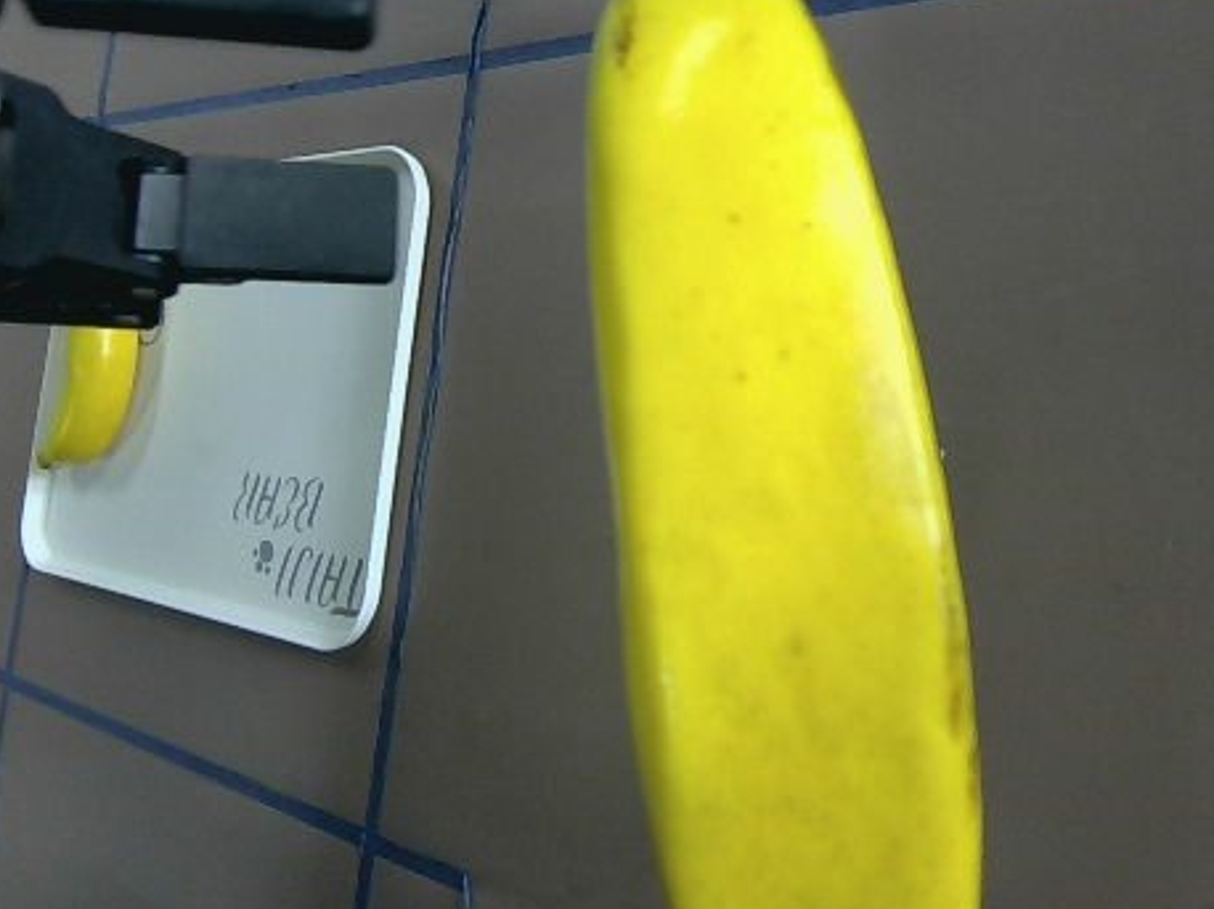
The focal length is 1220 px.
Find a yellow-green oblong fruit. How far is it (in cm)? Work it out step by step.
Pixel: (796, 640)
Edge pixels: (614, 468), (933, 439)
Size in pixels = √((933 − 614)² + (468 − 439)²) = 320 px
Real size ≈ 3.3 cm
Distance = focal length × real size ÷ size in pixels = 1220 × 3.3 ÷ 320 = 12.6 cm
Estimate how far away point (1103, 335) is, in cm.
42.1
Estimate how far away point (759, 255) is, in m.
0.126
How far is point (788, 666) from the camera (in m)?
0.118
